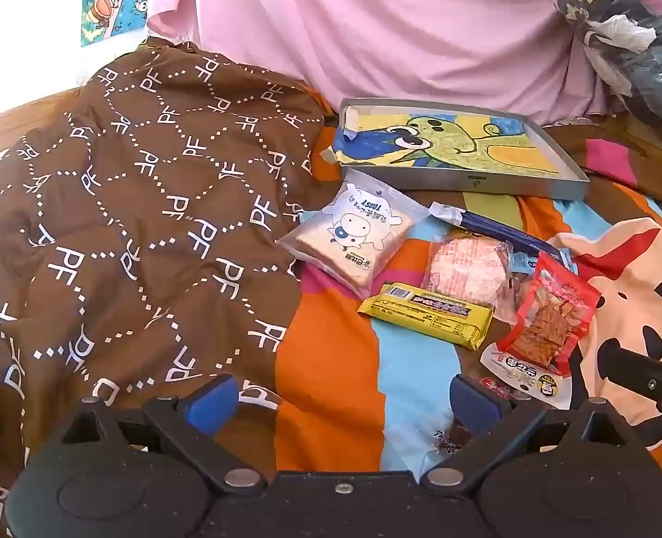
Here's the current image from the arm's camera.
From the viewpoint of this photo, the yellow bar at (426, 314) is 10 inches away.
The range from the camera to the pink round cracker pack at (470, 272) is 12 inches.
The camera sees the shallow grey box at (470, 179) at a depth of 15 inches.
